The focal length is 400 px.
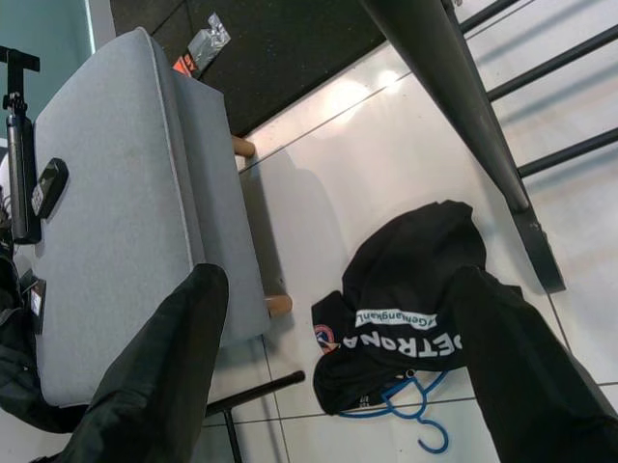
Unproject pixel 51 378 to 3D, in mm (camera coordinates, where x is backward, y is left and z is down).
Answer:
(-632, 418, 240)

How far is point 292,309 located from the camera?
802 mm

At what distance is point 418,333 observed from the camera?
0.60 m

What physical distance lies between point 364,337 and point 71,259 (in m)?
0.49

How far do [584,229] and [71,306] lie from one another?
759mm

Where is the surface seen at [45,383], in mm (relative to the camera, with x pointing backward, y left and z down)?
(-642, 434, 251)

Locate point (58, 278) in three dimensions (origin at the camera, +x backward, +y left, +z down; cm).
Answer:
(-63.4, 40.8, 7.6)

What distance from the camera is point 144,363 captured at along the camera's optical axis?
0.222ft

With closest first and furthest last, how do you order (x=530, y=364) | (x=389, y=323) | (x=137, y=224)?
(x=530, y=364), (x=137, y=224), (x=389, y=323)

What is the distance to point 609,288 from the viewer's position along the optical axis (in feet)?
1.65

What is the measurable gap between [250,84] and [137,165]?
426 mm

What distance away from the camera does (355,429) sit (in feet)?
2.34

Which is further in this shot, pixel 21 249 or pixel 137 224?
pixel 21 249

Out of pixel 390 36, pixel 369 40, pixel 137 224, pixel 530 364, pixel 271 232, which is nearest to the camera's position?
pixel 530 364

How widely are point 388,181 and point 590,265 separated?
12.76 inches

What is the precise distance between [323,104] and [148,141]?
0.37 metres

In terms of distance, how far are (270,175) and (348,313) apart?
34.5 centimetres

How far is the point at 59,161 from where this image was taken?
25.03 inches

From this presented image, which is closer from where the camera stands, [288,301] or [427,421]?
[427,421]

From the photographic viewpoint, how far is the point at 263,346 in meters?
0.84

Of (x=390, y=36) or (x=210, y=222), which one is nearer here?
(x=390, y=36)

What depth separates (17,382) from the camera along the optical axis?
2.119 ft

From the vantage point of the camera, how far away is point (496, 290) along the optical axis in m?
0.09
